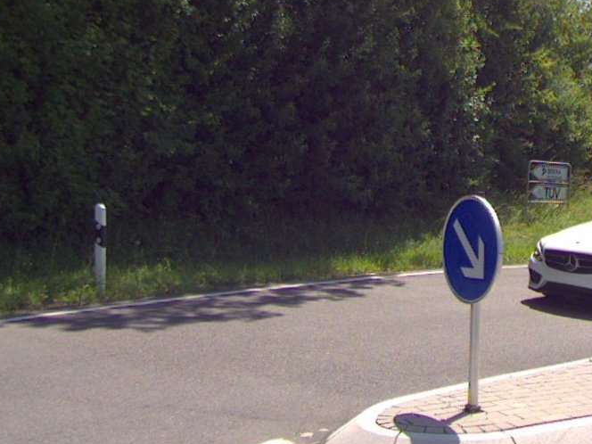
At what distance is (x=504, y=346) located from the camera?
7646mm

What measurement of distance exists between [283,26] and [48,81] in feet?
13.1

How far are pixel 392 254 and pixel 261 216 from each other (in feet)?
10.3

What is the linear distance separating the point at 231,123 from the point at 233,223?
69.6 inches

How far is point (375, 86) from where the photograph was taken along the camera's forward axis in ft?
56.0

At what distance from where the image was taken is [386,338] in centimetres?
796

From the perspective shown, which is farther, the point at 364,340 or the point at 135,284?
the point at 135,284

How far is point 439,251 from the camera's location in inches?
213

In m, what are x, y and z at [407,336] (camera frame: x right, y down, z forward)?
(1.04, 1.01, 8.05)

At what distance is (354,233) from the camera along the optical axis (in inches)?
651

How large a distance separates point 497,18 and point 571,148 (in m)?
4.58

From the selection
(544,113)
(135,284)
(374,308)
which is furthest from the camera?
(544,113)

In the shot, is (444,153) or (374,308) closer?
(374,308)

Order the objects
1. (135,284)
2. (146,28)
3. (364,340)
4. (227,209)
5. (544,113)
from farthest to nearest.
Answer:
(544,113) > (227,209) > (146,28) > (135,284) > (364,340)

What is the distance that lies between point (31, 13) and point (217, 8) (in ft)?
10.9

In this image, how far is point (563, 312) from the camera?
378 inches

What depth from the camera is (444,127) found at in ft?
60.7

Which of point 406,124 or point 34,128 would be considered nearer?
point 34,128

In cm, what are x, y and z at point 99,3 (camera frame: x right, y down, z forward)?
(-304, -330, 1399)

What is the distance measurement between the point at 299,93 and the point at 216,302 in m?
7.52

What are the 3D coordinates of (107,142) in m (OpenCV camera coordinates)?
(-2.87, -1.19, 13.85)

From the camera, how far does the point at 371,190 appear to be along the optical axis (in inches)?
719

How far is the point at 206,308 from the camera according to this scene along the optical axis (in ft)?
30.5
